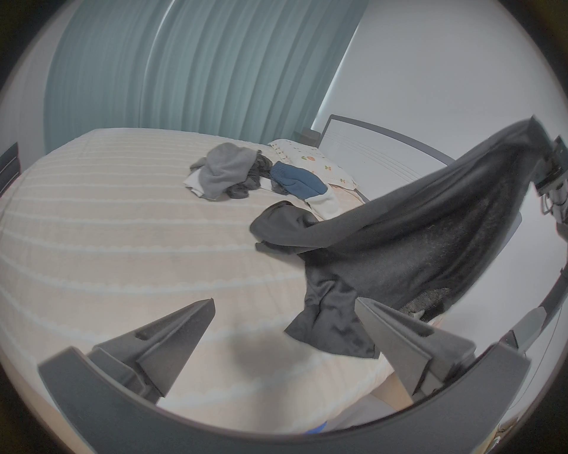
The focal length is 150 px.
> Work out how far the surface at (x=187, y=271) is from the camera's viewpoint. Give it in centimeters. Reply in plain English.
The distance from the camera to the surface at (x=187, y=271) is 22.4 cm.
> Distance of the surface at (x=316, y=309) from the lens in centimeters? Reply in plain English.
The distance between the lens and the surface at (x=316, y=309) is 23.2 cm.
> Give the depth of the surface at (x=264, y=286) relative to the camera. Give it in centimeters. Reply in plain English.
From where the picture was taken, the surface at (x=264, y=286) is about 25.6 cm away.
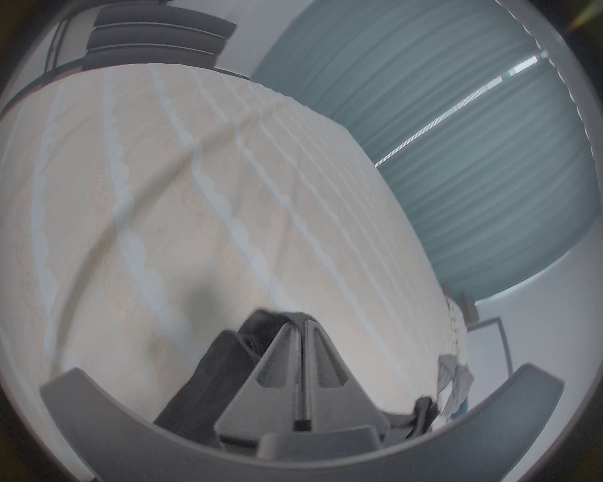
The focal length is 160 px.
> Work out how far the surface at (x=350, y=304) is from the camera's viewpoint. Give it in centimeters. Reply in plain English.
The distance from the camera to the surface at (x=350, y=304) is 19.2 cm.
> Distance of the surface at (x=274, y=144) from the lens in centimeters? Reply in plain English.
The distance between the lens and the surface at (x=274, y=144) is 23.5 cm.
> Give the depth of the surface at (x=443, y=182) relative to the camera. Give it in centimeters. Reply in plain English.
From where the picture was taken, the surface at (x=443, y=182) is about 95.1 cm away.
